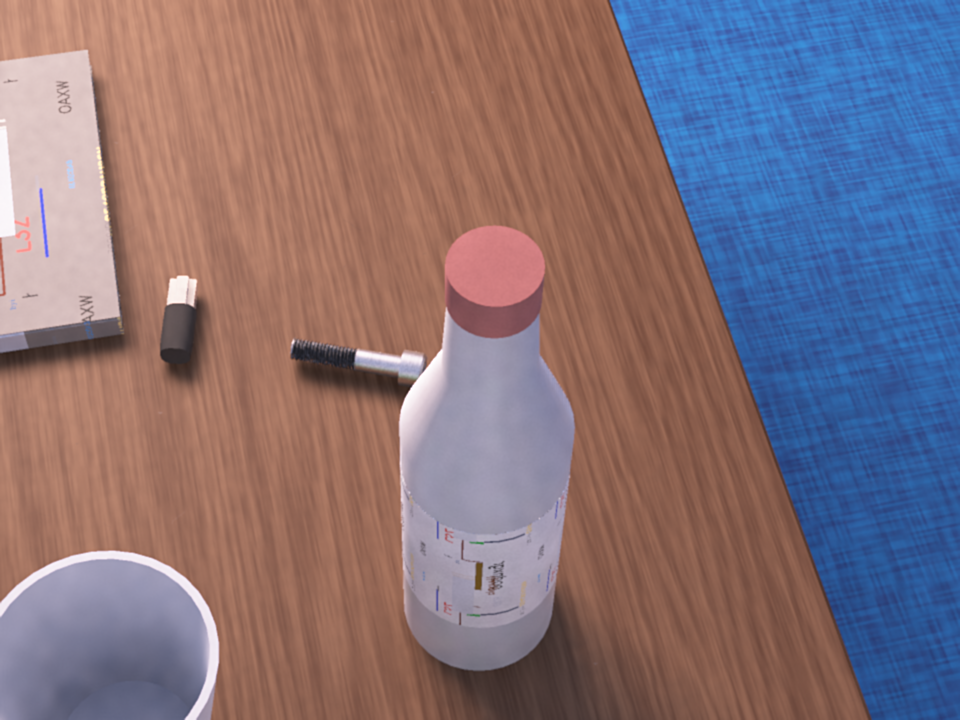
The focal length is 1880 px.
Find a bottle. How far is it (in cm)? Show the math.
Pixel: (485, 463)
Edge pixels: (400, 450), (572, 446)
Span in pixels = √((572 - 400)² + (450 - 446)²) = 172 px
Real span ≈ 5.8 cm
Depth = focal length × real span / span in pixels = 1880 × 5.8 / 172 = 63.4 cm
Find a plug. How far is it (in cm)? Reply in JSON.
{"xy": [179, 321], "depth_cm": 81.2}
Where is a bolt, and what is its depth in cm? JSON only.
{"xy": [362, 360], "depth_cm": 80.5}
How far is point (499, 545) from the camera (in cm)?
65.2
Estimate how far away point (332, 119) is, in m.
0.89
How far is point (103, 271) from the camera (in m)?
0.83
